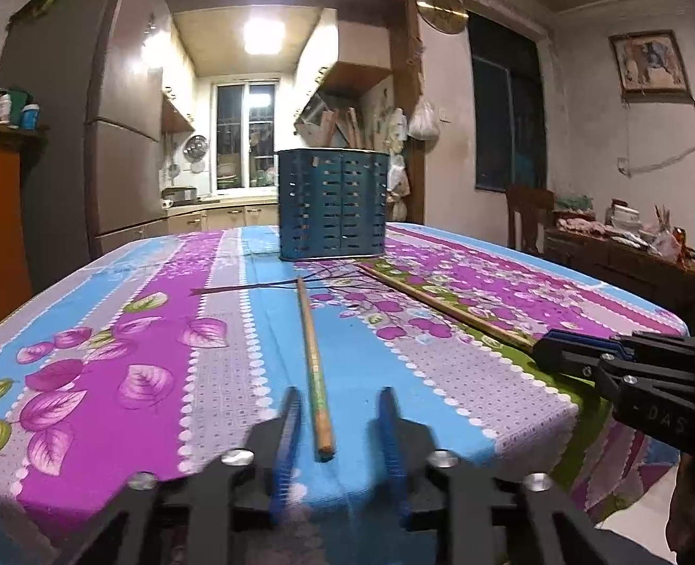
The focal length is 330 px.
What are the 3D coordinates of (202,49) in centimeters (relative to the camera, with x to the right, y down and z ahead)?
(-130.5, -221.1, 222.6)

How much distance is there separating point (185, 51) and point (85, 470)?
128.76 inches

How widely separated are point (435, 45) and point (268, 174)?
255.7 centimetres

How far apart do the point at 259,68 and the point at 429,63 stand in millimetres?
2329

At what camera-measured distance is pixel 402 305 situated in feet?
0.83

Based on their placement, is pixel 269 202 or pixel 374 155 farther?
pixel 269 202

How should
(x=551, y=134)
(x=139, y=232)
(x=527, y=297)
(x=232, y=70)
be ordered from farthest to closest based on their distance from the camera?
1. (x=232, y=70)
2. (x=551, y=134)
3. (x=139, y=232)
4. (x=527, y=297)

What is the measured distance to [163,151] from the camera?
2839 millimetres

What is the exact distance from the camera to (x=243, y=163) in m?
3.44

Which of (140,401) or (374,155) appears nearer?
(140,401)

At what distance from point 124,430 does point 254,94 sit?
13.194ft

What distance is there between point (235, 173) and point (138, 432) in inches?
149.52

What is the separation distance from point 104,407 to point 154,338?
3.02 inches

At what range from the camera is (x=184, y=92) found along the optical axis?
2.30m

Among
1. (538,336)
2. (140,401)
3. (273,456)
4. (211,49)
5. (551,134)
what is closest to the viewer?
(273,456)

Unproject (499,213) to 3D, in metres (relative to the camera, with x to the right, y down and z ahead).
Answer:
(0.965, -0.452, 1.886)

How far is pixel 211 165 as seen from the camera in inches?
127.56

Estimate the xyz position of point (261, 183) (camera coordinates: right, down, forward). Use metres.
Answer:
(-0.989, -1.164, 3.587)

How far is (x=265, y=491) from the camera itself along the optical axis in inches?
2.60

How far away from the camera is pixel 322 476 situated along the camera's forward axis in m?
0.09

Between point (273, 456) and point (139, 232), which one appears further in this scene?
point (139, 232)

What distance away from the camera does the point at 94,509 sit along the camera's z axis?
0.200ft

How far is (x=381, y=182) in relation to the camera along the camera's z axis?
407 millimetres
